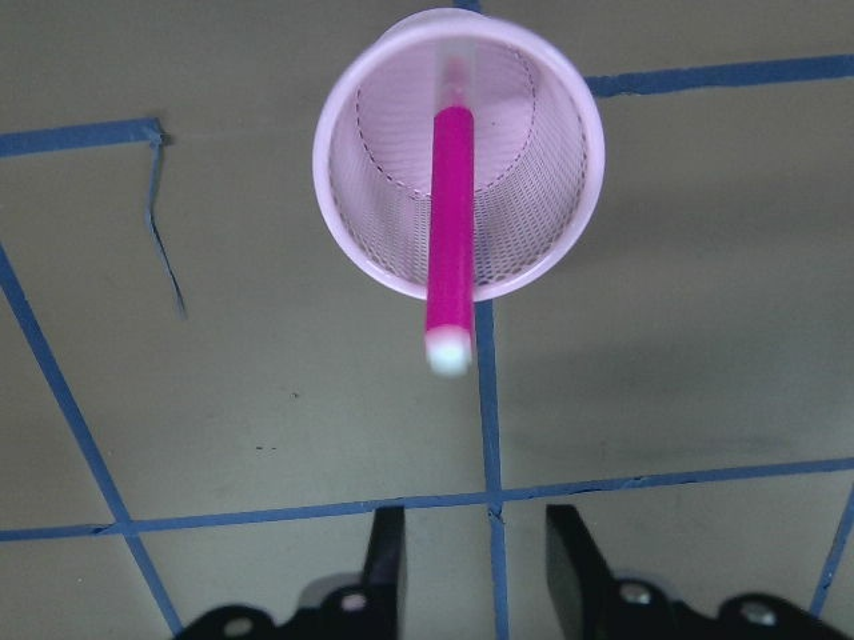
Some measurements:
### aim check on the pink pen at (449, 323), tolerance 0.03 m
No.

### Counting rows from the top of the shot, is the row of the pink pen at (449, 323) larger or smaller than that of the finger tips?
Smaller.

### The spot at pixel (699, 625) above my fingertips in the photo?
No.

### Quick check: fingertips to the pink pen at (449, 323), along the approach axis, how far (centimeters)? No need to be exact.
Around 3 cm.

